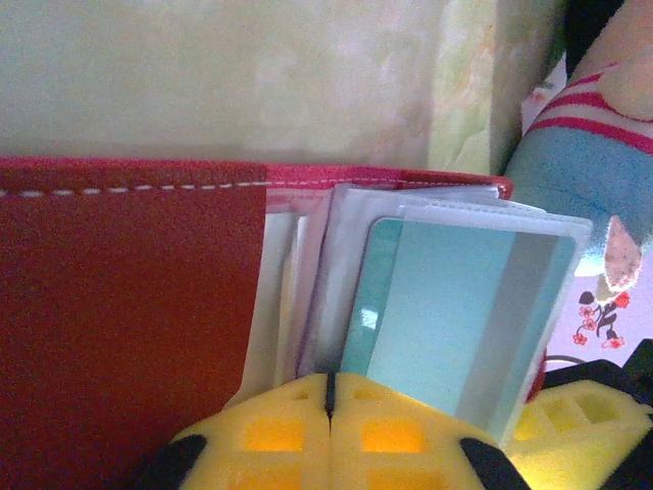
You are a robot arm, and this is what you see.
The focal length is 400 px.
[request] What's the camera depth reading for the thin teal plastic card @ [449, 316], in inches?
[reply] 3.8
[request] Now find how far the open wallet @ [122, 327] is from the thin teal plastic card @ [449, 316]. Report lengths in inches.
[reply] 2.8
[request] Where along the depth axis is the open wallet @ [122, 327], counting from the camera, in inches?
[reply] 2.0
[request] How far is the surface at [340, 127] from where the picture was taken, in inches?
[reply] 3.1
